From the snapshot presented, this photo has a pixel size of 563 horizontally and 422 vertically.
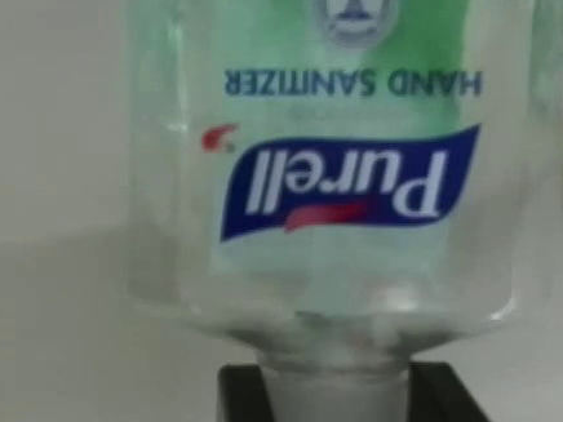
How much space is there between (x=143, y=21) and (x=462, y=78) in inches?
1.91

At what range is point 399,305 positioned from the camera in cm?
15.3

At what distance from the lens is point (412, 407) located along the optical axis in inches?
6.34

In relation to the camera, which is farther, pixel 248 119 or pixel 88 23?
pixel 88 23

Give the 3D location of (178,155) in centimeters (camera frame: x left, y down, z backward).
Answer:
(1.6, -0.9, -14.9)

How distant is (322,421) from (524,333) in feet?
0.355

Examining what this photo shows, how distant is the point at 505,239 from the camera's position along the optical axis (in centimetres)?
15.4

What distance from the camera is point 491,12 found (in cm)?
14.5

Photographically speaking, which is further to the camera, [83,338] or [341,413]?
[83,338]

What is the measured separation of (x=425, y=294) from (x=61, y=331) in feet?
0.465

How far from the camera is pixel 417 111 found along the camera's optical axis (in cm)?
14.5

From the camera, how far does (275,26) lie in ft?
0.467

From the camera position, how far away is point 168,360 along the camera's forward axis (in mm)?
255

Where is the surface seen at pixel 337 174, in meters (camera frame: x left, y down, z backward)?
(-0.008, -0.005, -0.146)

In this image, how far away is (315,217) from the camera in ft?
0.484

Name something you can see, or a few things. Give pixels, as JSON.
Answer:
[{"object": "clear Purell hand sanitizer bottle", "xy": [340, 103]}]

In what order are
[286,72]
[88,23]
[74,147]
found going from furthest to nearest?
[74,147] > [88,23] > [286,72]
